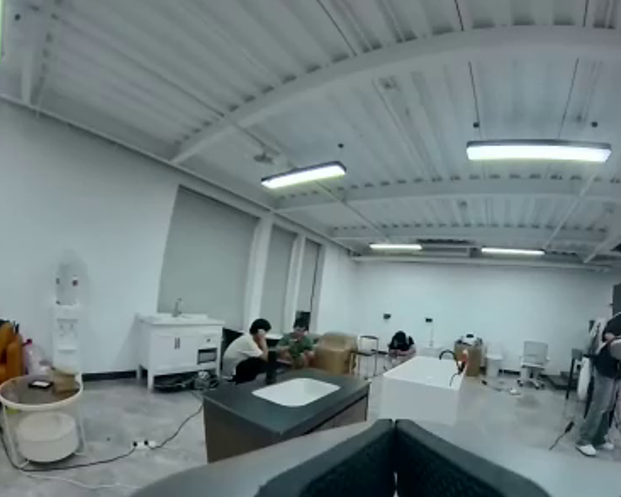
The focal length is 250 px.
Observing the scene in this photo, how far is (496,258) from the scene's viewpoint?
13.394 ft

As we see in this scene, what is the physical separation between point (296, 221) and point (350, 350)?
2636mm

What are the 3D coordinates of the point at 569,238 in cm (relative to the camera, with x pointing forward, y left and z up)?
(287.6, -412.0, 39.3)

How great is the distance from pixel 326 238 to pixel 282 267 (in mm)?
1082

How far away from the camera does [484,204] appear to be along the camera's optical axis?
10.563 ft

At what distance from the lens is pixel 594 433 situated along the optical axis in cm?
98.1

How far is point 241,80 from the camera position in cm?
213.2

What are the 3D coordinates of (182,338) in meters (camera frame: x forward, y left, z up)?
(3.007, 1.591, -1.011)

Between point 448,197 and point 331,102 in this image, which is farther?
point 448,197

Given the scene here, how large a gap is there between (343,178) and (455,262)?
286.0 cm

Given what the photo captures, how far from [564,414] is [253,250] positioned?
17.610 ft

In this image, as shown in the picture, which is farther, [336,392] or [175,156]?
[175,156]

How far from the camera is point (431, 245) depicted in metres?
4.626

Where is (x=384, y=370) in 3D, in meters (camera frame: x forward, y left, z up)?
(4.067, -1.234, -2.163)

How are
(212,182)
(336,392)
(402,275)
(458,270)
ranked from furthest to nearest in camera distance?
(402,275) > (458,270) > (212,182) > (336,392)

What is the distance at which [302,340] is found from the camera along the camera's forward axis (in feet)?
12.047

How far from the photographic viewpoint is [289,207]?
4.506m

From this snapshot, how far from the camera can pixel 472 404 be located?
2440 millimetres

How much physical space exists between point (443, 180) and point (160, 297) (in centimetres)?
390.5

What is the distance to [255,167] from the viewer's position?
367.8cm

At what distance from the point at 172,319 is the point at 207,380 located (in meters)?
0.842

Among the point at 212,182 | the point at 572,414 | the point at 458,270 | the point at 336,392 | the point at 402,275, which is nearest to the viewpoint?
the point at 336,392

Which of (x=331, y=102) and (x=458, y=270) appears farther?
(x=458, y=270)
